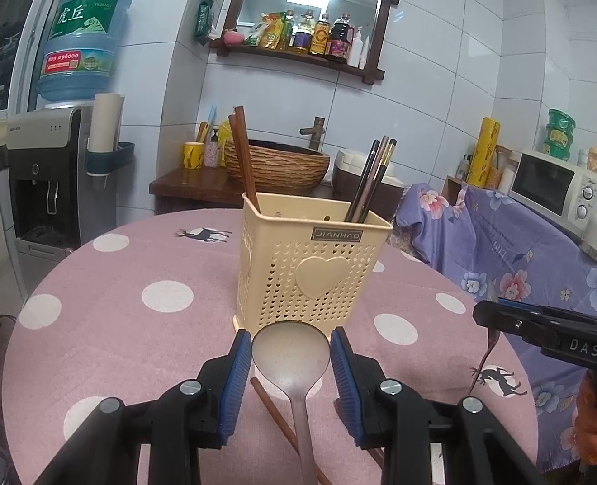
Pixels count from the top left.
Which lies at the greater depth: the spot at pixel <294, 430> or the spot at pixel <468, 228>?
A) the spot at pixel <294, 430> B) the spot at pixel <468, 228>
Answer:
B)
Which lies at the greater depth: the spot at pixel <179, 347> or the spot at pixel <352, 186>?
A) the spot at pixel <179, 347> B) the spot at pixel <352, 186>
Answer:
B)
Which lies at the greater depth: the spot at pixel <272, 466> or the spot at pixel <310, 26>?
A) the spot at pixel <272, 466> B) the spot at pixel <310, 26>
Answer:
B)
At what distance from the camera does the spot at pixel <467, 172> appear?
A) 246 cm B) 59 cm C) 504 cm D) 120 cm
Answer:
D)
Please compute the straight-line distance between the spot at pixel <468, 228> and the spot at pixel <310, 26>.
A) 26 cm B) 53 cm C) 107 cm
Answer:
C)
I need the actual distance from the spot at pixel <179, 347> to the spot at pixel <352, 186>, not the on-screen one.
A) 71 cm B) 38 cm C) 11 cm D) 21 cm
Answer:
A)
I'd like to know the distance between the spot at pixel <272, 466> and the spot at pixel <467, 172>.
A) 299 cm B) 147 cm C) 209 cm
Answer:
B)
